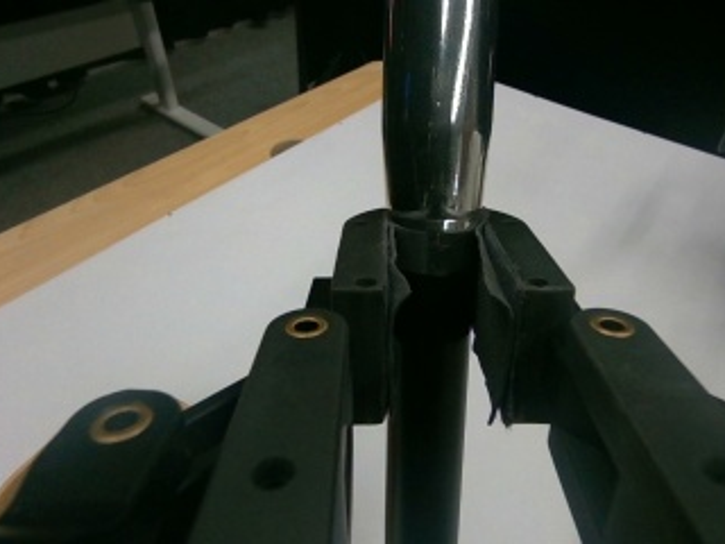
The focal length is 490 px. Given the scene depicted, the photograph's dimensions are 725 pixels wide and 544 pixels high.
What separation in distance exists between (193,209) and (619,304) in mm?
324

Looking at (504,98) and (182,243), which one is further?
(504,98)

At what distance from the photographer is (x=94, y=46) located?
1537 mm

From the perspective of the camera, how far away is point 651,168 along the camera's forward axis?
1.493ft

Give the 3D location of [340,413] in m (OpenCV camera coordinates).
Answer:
(-0.003, 0.017, 0.061)

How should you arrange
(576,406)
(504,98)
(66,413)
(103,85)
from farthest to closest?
(103,85) > (504,98) > (66,413) > (576,406)

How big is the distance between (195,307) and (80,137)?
5.375ft

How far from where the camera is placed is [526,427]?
263 millimetres

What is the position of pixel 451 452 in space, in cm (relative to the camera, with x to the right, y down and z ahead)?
(1.8, 3.5, 9.6)

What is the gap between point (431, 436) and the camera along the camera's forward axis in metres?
0.094

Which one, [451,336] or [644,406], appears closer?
[644,406]

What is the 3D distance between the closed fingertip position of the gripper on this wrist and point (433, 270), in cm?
1.7

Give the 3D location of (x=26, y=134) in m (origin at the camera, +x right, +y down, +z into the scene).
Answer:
(-1.087, -0.445, 1.663)

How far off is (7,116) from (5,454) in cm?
191.5

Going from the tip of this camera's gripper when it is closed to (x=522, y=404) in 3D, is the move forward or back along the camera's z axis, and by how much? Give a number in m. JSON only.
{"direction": "back", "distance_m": 0.029}

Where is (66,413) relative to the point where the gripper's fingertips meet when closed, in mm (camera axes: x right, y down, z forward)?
(-172, 72, 156)

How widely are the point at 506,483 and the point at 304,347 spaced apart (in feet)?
0.688

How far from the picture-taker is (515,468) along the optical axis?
247 mm

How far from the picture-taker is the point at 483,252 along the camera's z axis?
0.304 feet

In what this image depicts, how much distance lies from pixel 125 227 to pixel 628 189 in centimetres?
43.3

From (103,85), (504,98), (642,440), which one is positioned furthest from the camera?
(103,85)

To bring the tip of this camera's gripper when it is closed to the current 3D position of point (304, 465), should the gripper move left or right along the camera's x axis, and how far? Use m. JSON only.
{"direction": "left", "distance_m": 0.024}

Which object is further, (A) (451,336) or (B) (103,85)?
(B) (103,85)

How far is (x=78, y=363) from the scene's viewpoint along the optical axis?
289mm

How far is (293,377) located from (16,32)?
1.726 meters

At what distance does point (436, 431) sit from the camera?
0.308 feet

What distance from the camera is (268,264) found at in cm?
35.1
